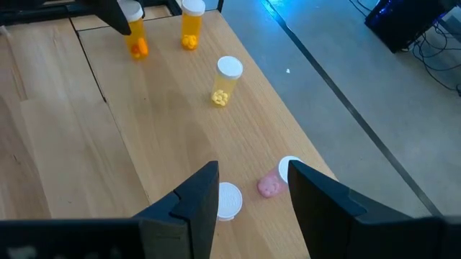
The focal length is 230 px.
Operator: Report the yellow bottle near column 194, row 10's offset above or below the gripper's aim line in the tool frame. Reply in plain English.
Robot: The gripper should go 9.0 centimeters up.
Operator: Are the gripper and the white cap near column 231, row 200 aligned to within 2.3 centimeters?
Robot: no
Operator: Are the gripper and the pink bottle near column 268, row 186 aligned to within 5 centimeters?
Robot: no
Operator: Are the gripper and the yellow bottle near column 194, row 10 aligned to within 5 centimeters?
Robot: no
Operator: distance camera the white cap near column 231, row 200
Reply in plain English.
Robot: Roughly 17.3 centimeters from the viewpoint.
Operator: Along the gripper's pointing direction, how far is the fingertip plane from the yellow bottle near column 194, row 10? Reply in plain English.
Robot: The yellow bottle near column 194, row 10 is 19.7 centimeters ahead.
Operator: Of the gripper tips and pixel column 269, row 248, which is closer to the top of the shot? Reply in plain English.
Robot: The gripper tips are nearer the top of the shot than pixel column 269, row 248.
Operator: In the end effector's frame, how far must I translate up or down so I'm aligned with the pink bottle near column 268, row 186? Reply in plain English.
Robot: Go 8.1 centimeters down.
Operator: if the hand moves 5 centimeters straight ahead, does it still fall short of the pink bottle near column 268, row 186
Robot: yes
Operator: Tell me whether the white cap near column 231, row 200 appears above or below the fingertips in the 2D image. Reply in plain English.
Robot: In the 2D image, the white cap near column 231, row 200 is below the fingertips.
